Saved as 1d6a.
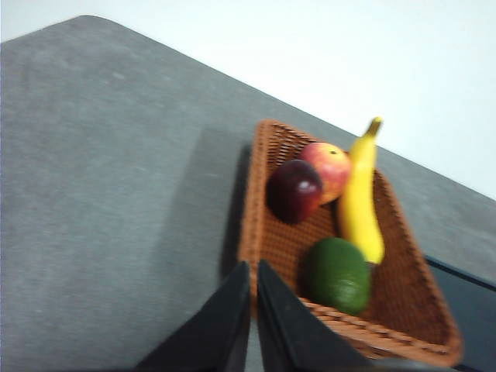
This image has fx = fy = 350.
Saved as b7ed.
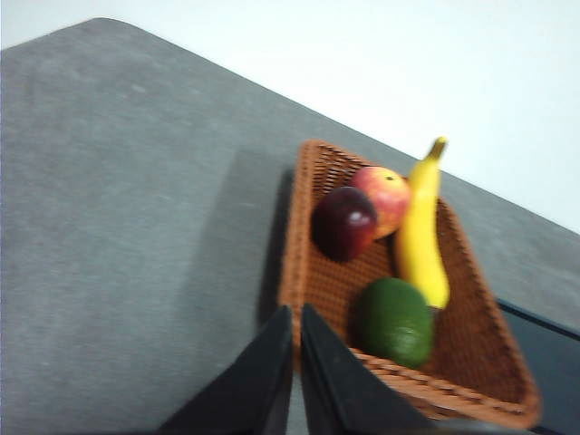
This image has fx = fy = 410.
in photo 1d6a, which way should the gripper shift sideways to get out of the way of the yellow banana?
left
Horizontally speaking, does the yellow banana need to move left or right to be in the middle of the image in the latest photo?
left
